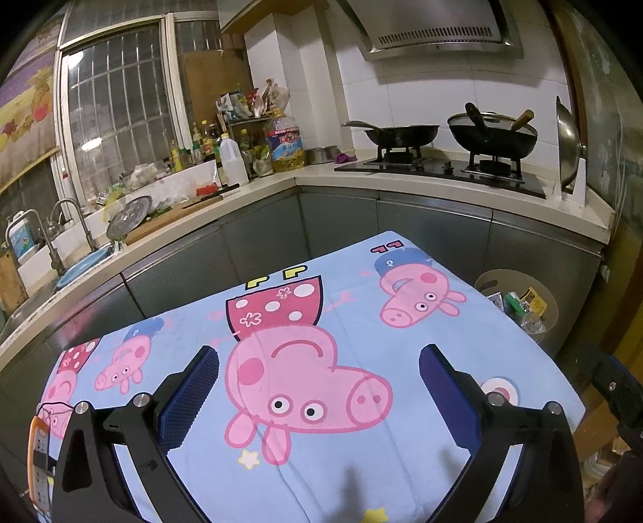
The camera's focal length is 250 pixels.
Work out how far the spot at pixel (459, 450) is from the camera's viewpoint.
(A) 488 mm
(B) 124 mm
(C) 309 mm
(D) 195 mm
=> D
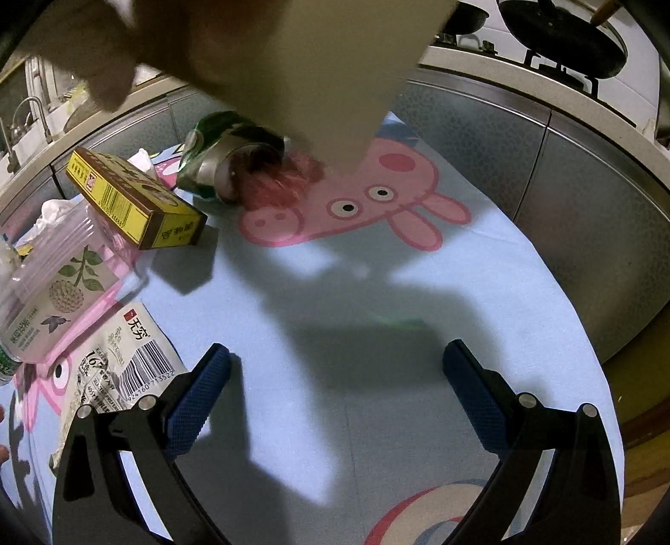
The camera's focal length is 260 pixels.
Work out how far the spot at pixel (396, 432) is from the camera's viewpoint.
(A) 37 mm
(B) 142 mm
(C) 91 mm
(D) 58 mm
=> C
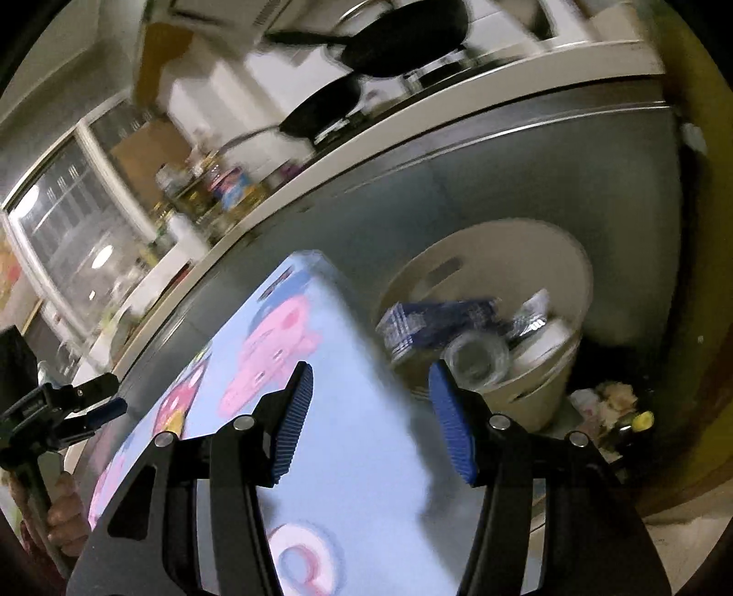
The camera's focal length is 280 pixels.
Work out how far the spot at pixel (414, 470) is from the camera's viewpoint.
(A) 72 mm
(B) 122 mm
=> B
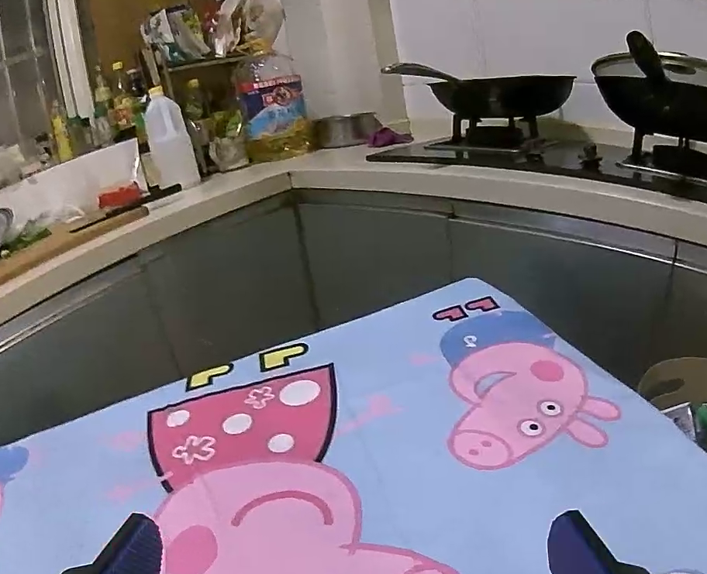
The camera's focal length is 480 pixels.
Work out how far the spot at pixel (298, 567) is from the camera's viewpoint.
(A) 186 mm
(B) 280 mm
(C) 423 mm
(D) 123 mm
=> B
